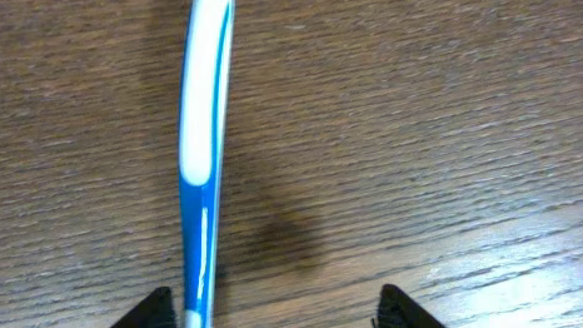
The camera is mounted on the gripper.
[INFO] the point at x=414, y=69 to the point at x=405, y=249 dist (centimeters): 4.9
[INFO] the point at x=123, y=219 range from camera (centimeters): 10.4
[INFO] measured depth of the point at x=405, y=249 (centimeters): 11.3
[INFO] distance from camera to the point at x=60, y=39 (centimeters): 9.6
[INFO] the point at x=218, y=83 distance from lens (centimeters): 9.5
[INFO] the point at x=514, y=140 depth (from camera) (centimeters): 11.2
